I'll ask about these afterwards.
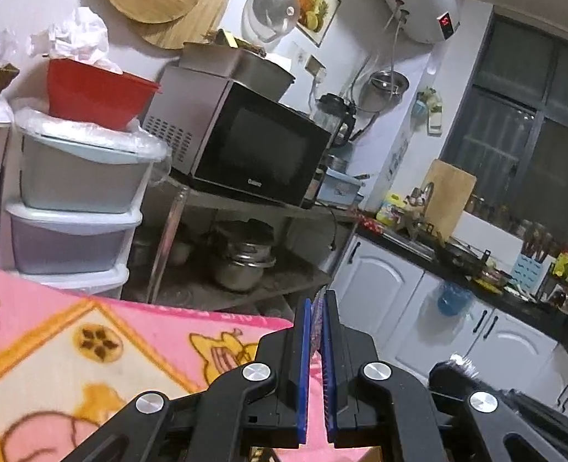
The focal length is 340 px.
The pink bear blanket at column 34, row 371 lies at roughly 360 mm from the camera.
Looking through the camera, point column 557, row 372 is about 1068 mm away.
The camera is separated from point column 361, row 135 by 2029 mm.
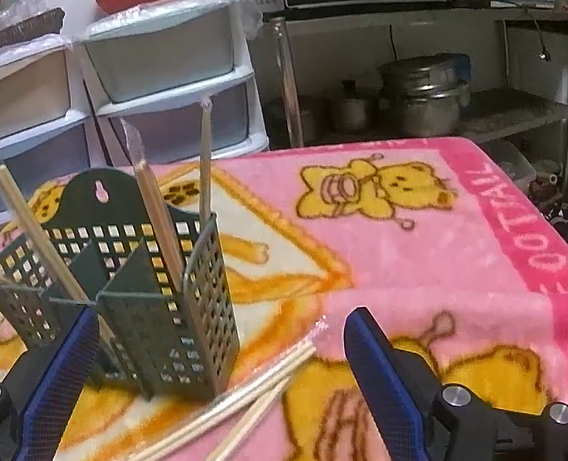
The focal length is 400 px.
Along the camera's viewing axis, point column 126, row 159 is 830 mm out.
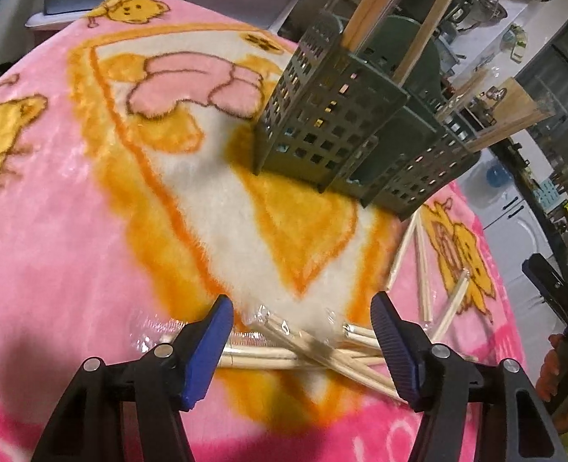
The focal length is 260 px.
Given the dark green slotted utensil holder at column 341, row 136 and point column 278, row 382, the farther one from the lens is the dark green slotted utensil holder at column 341, row 136.
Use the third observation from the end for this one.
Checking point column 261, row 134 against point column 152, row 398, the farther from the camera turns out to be point column 261, row 134.
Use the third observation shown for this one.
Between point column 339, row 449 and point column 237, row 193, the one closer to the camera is point column 339, row 449.
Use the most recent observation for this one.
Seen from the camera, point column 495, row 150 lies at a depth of 1145 mm.
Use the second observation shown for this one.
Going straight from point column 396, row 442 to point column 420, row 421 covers 10 mm.
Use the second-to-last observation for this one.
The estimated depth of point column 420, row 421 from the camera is 74 mm.
